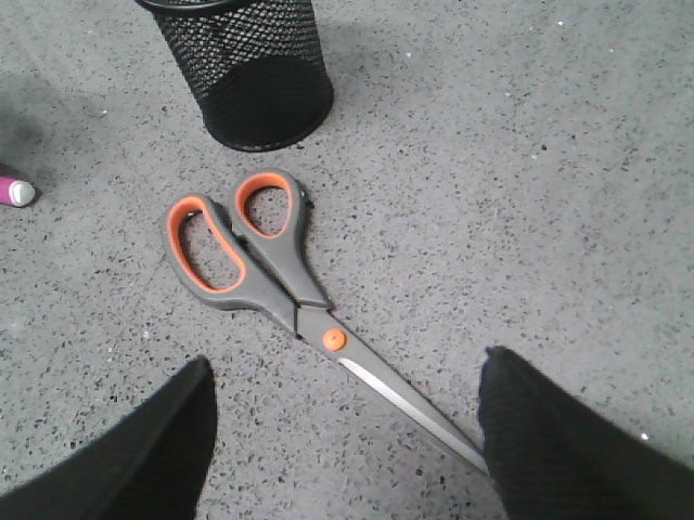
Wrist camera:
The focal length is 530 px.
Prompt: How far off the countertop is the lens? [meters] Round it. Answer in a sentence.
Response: The lens's height over the countertop is 0.23 meters.

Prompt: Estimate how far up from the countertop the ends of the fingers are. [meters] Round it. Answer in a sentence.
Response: The fingertips are 0.11 meters off the countertop.

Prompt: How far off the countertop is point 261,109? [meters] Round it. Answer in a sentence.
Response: Point 261,109 is 0.03 meters above the countertop.

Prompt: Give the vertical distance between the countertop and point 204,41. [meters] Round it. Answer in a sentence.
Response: Measured up from the countertop, point 204,41 is at 0.07 meters.

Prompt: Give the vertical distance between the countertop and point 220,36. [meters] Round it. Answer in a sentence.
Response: Relative to the countertop, the height of point 220,36 is 0.08 meters.

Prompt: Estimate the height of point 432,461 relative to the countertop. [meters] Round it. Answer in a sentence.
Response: Measured up from the countertop, point 432,461 is at 0.00 meters.

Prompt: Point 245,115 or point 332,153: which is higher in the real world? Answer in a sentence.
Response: The one that's higher is point 245,115.

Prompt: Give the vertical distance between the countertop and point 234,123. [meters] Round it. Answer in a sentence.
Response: Relative to the countertop, the height of point 234,123 is 0.02 meters.

